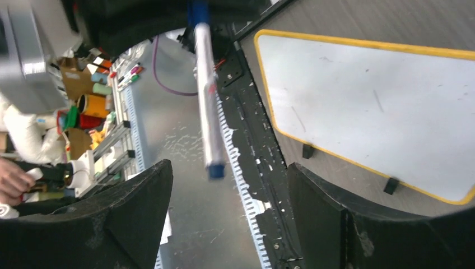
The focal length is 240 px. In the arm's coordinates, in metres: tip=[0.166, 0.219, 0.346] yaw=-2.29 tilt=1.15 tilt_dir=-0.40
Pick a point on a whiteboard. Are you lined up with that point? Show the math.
Whiteboard: at (375, 103)
Going straight down, the gripper lands at: (346, 174)
Gap right in the picture ≈ 0.065 m
Gap up in the picture ≈ 0.081 m
Picture right, in the arm's axes = (cos(yaw), sin(yaw)) = (cos(-2.29), sin(-2.29)) = (-0.659, -0.752)
Picture up, in the arm's axes = (-sin(yaw), cos(yaw)) = (0.752, -0.659)
Move = gap right × picture right + gap up × picture up = 0.065 × (-0.659, -0.752) + 0.081 × (0.752, -0.659) = (0.018, -0.102) m
Goal = tip + move = (0.166, 0.219) + (0.018, -0.102) = (0.184, 0.117) m
Length of the move = √(0.018² + (-0.102)²) = 0.104 m
Lined up (within 0.02 m)? 0.104 ≥ 0.02, so no
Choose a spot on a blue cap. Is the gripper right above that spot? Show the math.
Blue cap: at (215, 168)
Going straight down, the gripper lands at: (346, 174)
Gap right in the picture ≈ 0.008 m (as if seen from straight overhead; perspective puts the point's pixel left of the landing spot)
Gap up in the picture ≈ -0.002 m
Picture right, in the arm's axes = (cos(yaw), sin(yaw)) = (cos(-2.29), sin(-2.29)) = (-0.659, -0.752)
Picture up, in the arm's axes = (-sin(yaw), cos(yaw)) = (0.752, -0.659)
Move = gap right × picture right + gap up × picture up = 0.008 × (-0.659, -0.752) + (-0.002) × (0.752, -0.659) = (-0.007, -0.005) m
Goal = tip + move = (0.166, 0.219) + (-0.007, -0.005) = (0.159, 0.214) m
Length of the move = √((-0.007)² + (-0.005)²) = 0.009 m
Lined up (within 0.02 m)? 0.009 < 0.02, so yes
